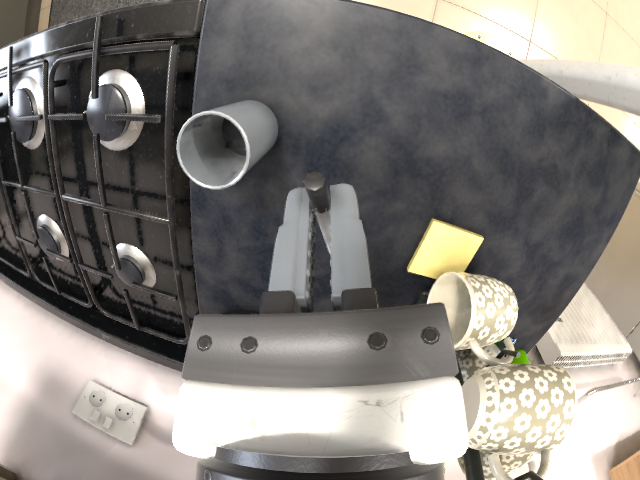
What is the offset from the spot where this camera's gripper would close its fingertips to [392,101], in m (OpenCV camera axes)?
(0.067, -0.111, 0.113)

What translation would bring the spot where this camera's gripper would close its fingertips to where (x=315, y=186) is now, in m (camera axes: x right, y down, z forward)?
(-0.003, -0.001, -0.029)

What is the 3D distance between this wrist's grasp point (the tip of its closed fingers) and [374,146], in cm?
16.4

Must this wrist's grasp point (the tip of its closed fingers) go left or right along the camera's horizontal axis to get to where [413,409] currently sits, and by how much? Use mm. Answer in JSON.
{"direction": "right", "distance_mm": 19}

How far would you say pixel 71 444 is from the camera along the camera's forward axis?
28.0 cm

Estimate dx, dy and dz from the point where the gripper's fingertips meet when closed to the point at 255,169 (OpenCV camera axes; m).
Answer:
(-0.069, -0.056, 0.160)

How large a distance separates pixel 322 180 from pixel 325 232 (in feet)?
0.157

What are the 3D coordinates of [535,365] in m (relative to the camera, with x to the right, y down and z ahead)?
(0.189, 0.110, 0.185)

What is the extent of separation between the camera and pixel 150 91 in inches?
10.59

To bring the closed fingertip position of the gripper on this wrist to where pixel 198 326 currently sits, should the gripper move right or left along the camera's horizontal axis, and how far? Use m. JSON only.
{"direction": "left", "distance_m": 0.035}

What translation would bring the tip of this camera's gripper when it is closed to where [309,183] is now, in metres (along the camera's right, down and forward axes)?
(-0.005, -0.002, -0.028)

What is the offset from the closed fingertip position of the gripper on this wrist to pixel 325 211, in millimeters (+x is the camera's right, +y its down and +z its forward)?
(1, 6, -10)

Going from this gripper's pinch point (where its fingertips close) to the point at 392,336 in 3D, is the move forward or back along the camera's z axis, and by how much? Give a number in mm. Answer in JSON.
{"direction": "back", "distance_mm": 65}

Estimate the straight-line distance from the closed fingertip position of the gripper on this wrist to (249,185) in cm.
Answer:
19.1

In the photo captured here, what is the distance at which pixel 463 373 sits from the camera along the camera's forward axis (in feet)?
1.082

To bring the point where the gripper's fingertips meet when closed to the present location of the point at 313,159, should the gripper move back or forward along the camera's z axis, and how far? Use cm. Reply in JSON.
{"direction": "forward", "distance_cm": 15.0}

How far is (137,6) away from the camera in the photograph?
199mm

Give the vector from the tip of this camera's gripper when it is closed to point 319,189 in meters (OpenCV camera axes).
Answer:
(-0.001, 0.000, -0.029)
